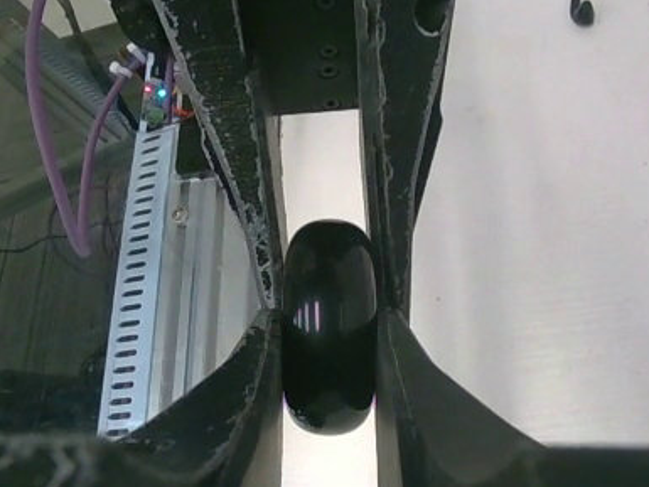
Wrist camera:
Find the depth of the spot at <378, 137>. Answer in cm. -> 15.0 cm
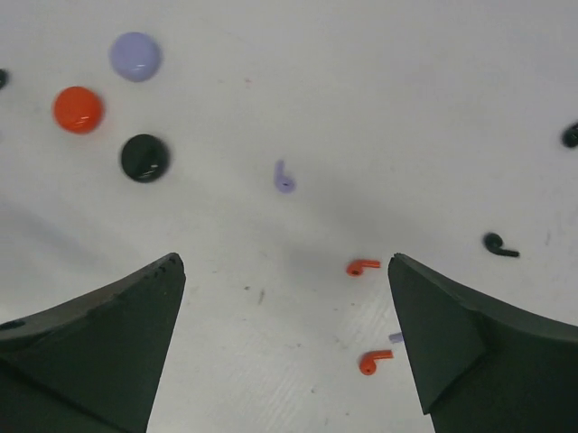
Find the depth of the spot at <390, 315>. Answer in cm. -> 32.1 cm
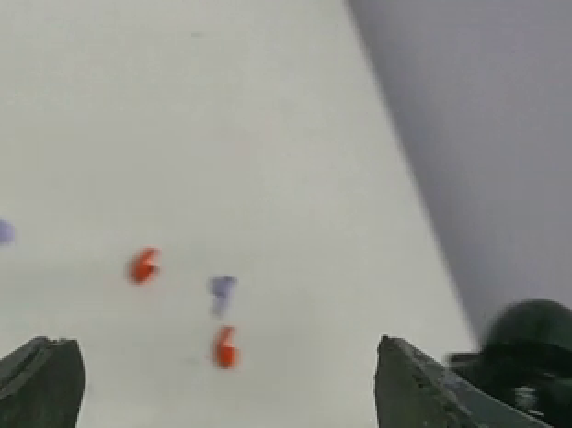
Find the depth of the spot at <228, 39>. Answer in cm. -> 67.1 cm
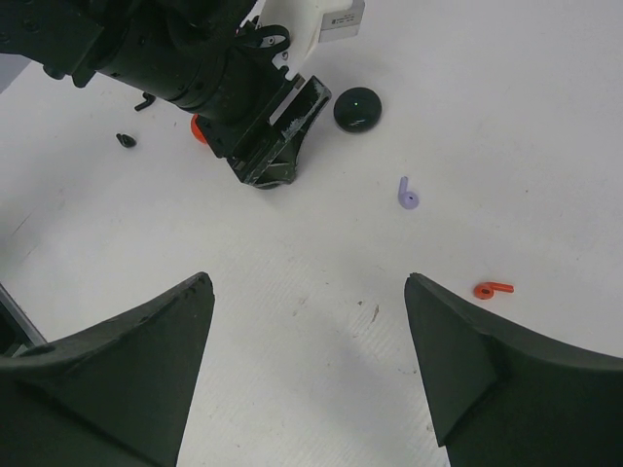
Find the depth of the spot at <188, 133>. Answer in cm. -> 44.1 cm
